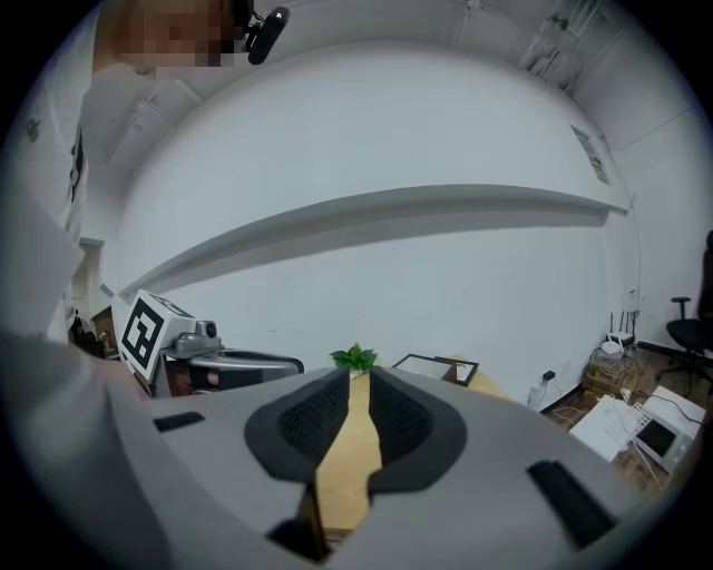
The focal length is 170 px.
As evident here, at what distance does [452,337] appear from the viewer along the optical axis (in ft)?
2.41

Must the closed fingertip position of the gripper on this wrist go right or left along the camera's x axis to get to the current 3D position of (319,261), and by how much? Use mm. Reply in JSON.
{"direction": "left", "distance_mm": 181}

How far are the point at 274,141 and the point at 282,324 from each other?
92.6cm

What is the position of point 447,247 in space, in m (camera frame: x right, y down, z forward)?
(0.422, -0.173, 0.736)

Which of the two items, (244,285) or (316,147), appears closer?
(316,147)

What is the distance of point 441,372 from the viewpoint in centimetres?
51.2

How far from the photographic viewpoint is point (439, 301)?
29.14 inches

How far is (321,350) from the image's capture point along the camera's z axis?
78.9 centimetres

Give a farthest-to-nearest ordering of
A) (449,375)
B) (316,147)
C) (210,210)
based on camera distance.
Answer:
(210,210) > (316,147) > (449,375)

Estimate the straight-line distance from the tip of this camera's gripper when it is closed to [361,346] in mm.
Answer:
710

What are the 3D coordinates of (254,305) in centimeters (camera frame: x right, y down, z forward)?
(-56.3, 11.7, 82.3)

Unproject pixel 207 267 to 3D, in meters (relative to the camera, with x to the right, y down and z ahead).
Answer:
(-0.959, -0.104, 0.858)

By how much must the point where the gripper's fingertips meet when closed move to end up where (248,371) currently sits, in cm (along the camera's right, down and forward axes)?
(-9.4, 2.7, 2.2)

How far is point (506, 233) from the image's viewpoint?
705 millimetres

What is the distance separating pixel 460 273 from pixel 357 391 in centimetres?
70.6

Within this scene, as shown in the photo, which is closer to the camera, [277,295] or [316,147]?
[316,147]

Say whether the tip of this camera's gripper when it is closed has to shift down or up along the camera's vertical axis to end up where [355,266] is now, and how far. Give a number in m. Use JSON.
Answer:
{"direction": "up", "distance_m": 0.134}

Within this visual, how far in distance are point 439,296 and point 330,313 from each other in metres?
0.52

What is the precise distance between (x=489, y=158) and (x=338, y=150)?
69.5 cm

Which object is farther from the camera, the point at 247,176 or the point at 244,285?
the point at 244,285

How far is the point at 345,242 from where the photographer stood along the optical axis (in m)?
0.78

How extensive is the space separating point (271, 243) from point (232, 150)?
59.9 cm

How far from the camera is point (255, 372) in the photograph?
131 millimetres

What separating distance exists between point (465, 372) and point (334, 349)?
23.02 inches

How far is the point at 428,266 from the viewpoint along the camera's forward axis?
74.5 cm

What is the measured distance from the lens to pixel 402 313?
2.478ft

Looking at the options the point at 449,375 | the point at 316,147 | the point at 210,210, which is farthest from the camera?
the point at 210,210
